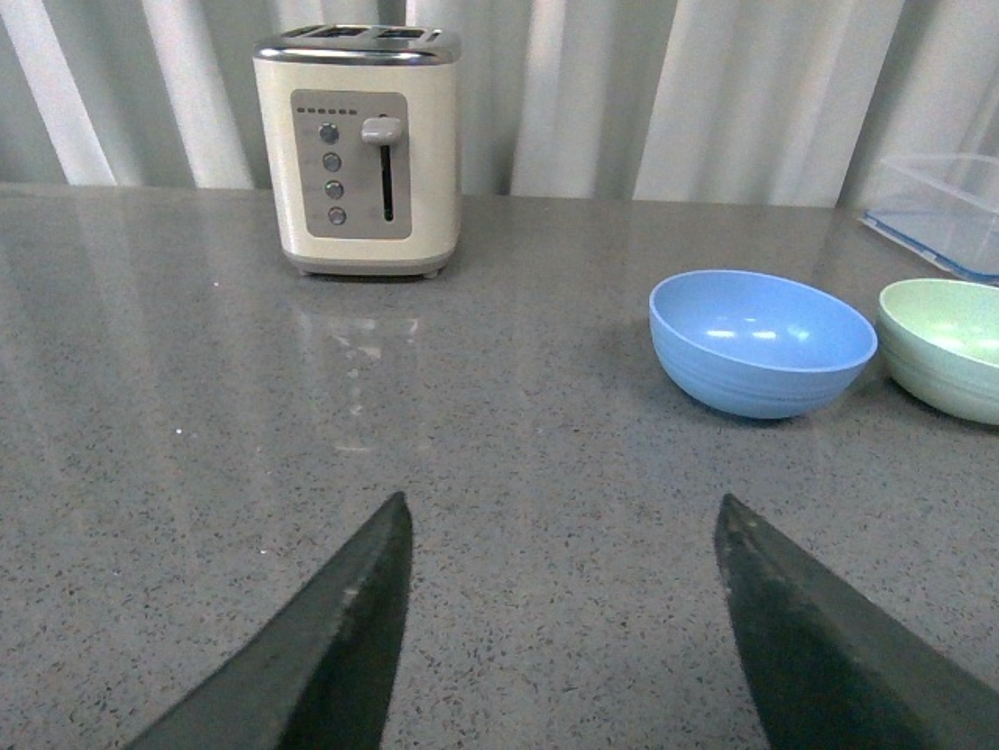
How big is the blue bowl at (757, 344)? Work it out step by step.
Actual span ≈ 12.4 cm
Edge pixels: (654, 344), (876, 344)
Span in pixels = 876 − 654 = 222 px
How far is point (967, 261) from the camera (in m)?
0.584
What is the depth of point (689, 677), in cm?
23.3
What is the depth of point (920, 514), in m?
0.313
